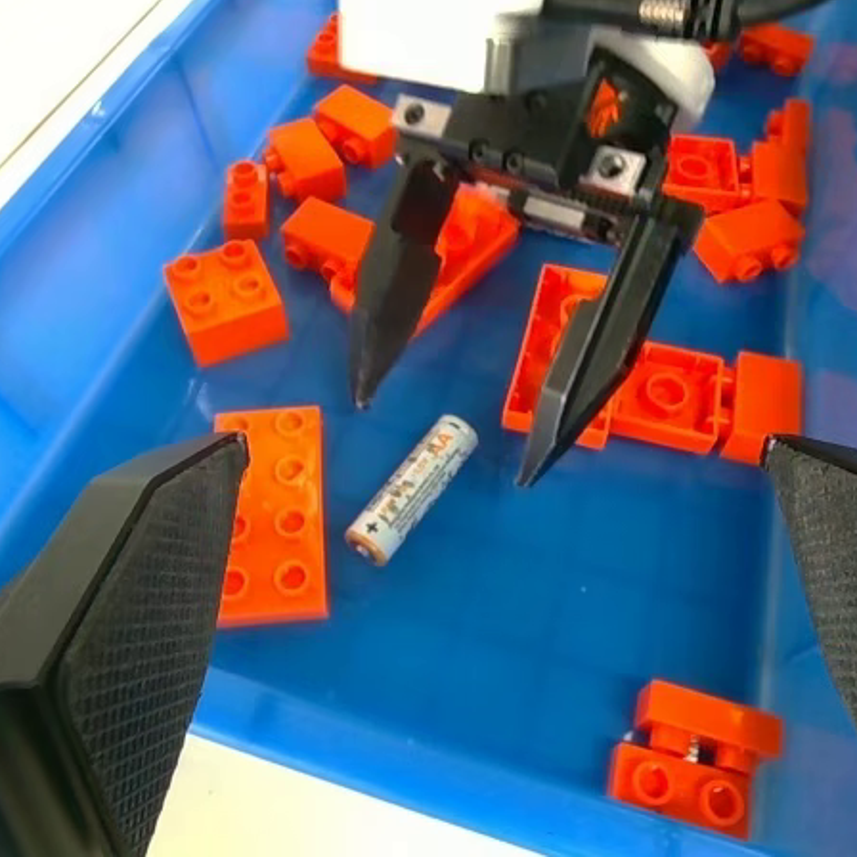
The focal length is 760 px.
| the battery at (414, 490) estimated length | 2 in |
